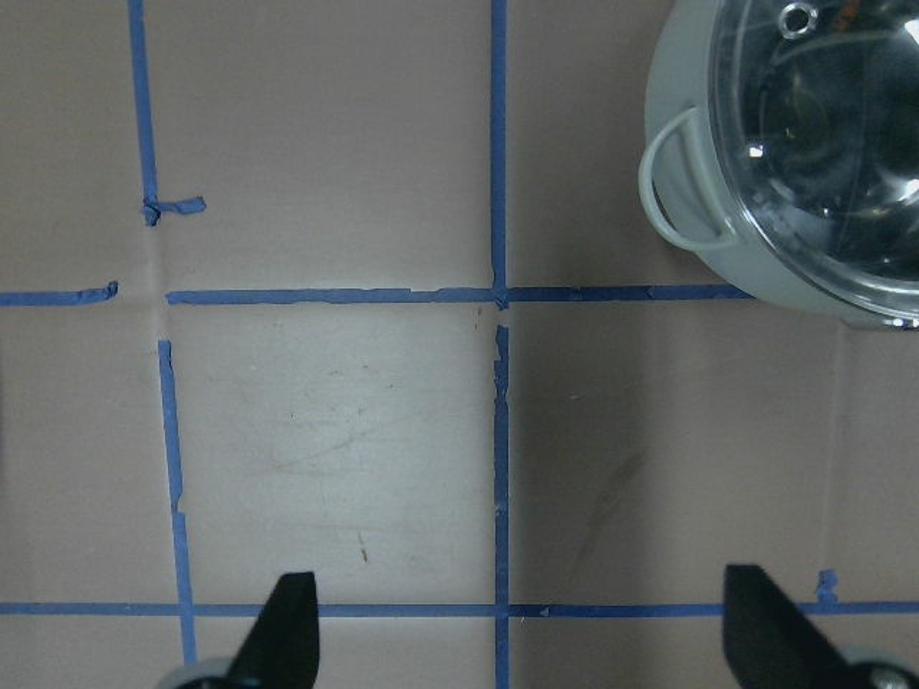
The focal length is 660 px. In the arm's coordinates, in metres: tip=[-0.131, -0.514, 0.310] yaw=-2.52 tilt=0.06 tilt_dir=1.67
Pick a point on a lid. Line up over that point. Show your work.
Lid: at (834, 122)
Going straight down, the gripper lands at: (493, 359)
Offset right in the picture ≈ 0.206 m
Offset up in the picture ≈ 0.152 m
Picture right, in the arm's axes = (cos(yaw), sin(yaw)) = (cos(-2.52), sin(-2.52)) = (-0.813, -0.582)
Picture up, in the arm's axes = (-sin(yaw), cos(yaw)) = (0.582, -0.813)
Move = offset right * picture right + offset up * picture up = 0.206 * (-0.813, -0.582) + 0.152 * (0.582, -0.813) = (-0.079, -0.243) m
New position = tip + move = (-0.131, -0.514) + (-0.079, -0.243) = (-0.210, -0.757) m
Length of the move = sqrt((-0.079)^2 + (-0.243)^2) = 0.256 m
Lined up to begin with (within 0.02 m)? 0.256 >= 0.02, so no
